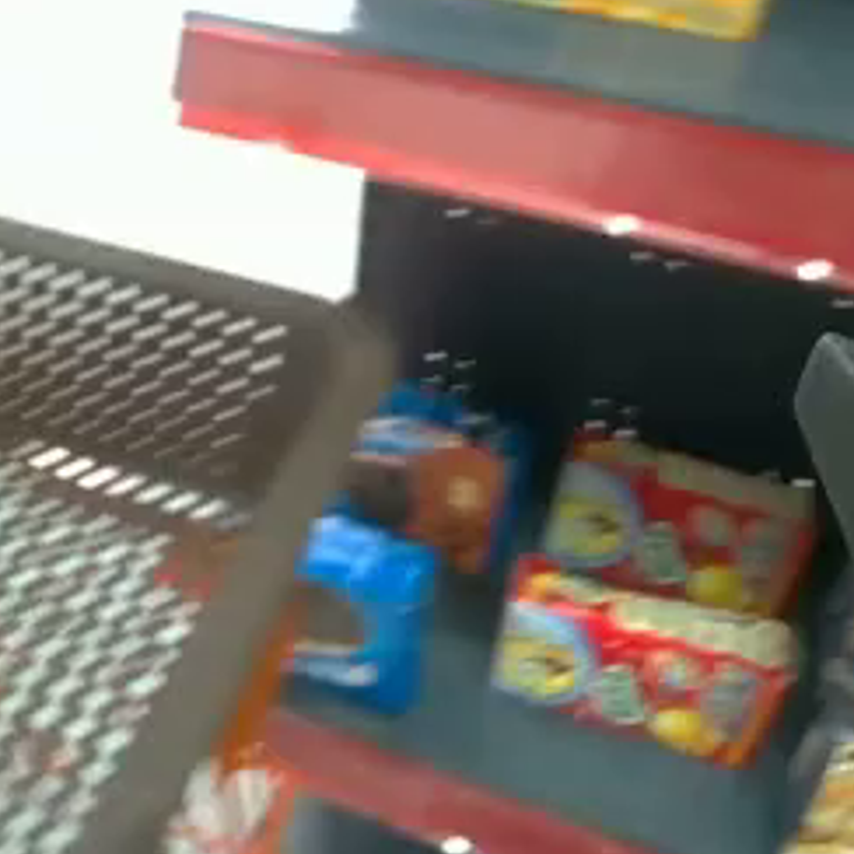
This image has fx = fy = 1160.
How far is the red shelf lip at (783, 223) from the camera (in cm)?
37.2
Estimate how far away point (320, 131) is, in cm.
42.4
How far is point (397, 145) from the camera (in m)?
0.416
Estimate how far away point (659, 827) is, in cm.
64.7
